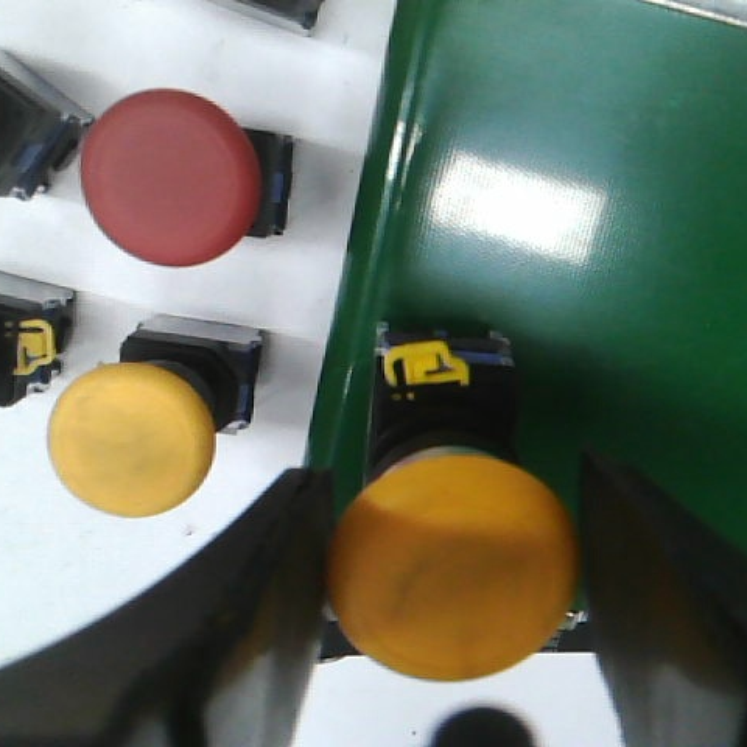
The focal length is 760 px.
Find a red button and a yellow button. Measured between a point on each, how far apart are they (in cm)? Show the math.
Red button: pixel (170, 167), depth ≈ 16.7 cm
Yellow button: pixel (129, 428), depth ≈ 17.9 cm
Offset across the image ≈ 6.0 cm
Depth offset = 17.9 − 16.7 = 1.2 cm
Straight-line distance = √(offset across the image² + depth offset²) = √(6.0² + 1.2²) = 6.1 cm
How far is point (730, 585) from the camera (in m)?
0.083
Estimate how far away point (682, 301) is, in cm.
18.8
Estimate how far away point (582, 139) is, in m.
0.178
